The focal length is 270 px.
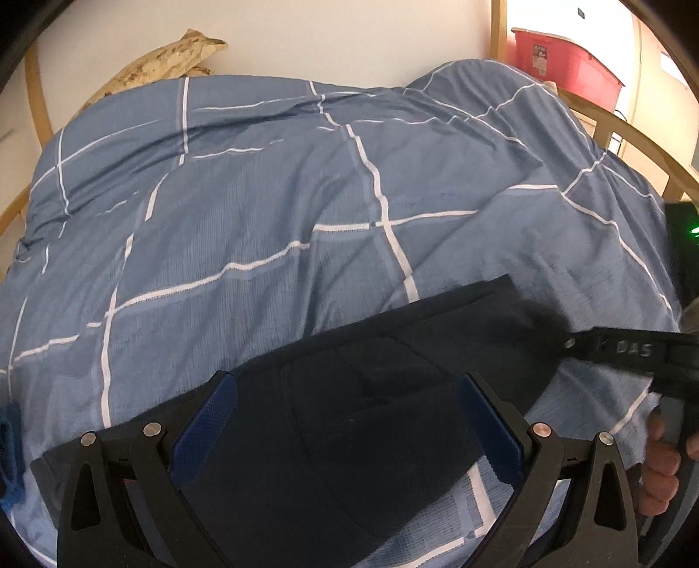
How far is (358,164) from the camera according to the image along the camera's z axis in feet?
1.028

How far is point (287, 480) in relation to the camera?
122 mm

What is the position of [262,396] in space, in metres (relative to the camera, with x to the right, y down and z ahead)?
(-0.054, 0.063, 0.158)

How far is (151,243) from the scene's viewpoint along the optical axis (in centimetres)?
24.6

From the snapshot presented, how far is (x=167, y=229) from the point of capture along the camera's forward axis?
0.257m

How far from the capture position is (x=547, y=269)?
0.212 meters

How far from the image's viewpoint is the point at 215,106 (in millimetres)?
433

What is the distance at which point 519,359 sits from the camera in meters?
0.158

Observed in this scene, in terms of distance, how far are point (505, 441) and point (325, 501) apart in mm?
101

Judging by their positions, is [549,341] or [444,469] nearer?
[444,469]

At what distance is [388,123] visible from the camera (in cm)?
41.8

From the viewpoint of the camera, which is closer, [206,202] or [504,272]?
[504,272]

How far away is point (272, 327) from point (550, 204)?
36.7 cm

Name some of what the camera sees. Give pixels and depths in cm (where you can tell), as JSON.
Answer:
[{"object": "duvet", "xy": [262, 197], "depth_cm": 27.8}, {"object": "red bin", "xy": [564, 61]}, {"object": "green light", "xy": [696, 231]}]

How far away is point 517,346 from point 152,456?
0.210 metres

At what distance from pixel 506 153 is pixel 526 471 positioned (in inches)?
19.33

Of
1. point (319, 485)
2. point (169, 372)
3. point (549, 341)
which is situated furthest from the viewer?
point (169, 372)

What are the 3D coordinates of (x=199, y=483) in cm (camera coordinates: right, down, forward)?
(-9.1, 11.5, 11.8)
